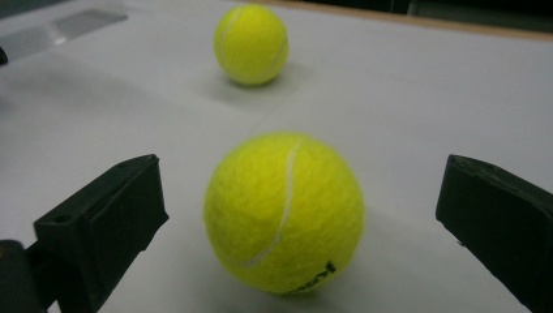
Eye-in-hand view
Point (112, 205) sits 2.6 in from the camera.
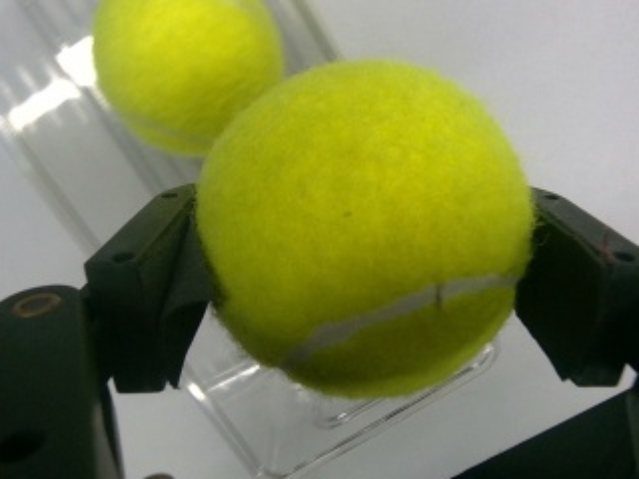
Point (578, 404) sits 9.5 in from the camera.
